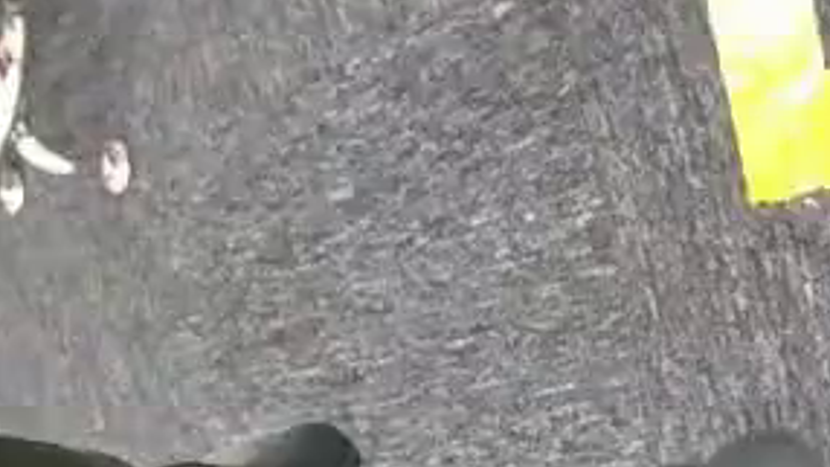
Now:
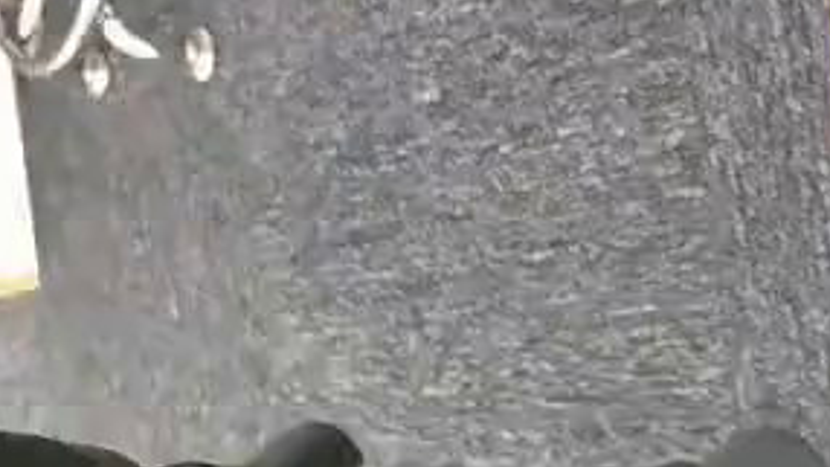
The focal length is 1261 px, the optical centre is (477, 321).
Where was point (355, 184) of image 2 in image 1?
[276, 284]
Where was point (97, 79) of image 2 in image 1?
[13, 197]
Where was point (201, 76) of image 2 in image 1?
[118, 189]
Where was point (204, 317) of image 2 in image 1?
[131, 427]
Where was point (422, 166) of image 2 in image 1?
[341, 263]
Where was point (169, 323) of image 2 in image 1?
[95, 435]
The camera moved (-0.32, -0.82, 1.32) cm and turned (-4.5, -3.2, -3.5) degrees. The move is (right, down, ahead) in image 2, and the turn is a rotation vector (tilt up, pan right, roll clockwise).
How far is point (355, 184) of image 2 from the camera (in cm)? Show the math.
Same point in image 1: (276, 284)
Lens distortion: small
With the camera's turn undone = (276, 284) rotated by (4.5, 3.2, 3.5) degrees = (352, 175)
Shift in y = 175 - 184 = -9 px, too small to triangulate
Estimated depth ≈ 96.1 cm
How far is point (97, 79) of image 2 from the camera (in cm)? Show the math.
Same point in image 1: (13, 197)
Lens distortion: small
With the camera's turn undone = (13, 197) rotated by (4.5, 3.2, 3.5) degrees = (98, 73)
Shift in y = 73 - 79 = -6 px, too small to triangulate
Estimated depth ≈ 122.9 cm
